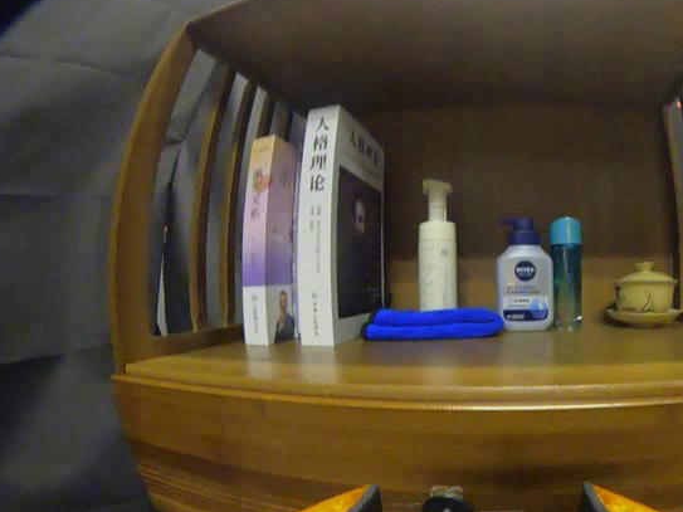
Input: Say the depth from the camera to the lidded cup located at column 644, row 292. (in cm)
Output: ~35.4 cm
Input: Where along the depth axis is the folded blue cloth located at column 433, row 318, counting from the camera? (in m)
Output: ~0.383 m
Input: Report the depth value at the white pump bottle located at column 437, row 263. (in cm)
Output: ~44.7 cm
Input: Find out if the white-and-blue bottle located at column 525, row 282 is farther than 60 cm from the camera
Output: no
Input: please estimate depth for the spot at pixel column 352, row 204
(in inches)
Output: ~17.4 in
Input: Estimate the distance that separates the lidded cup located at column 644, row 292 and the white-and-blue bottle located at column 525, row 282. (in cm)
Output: ~13.8 cm
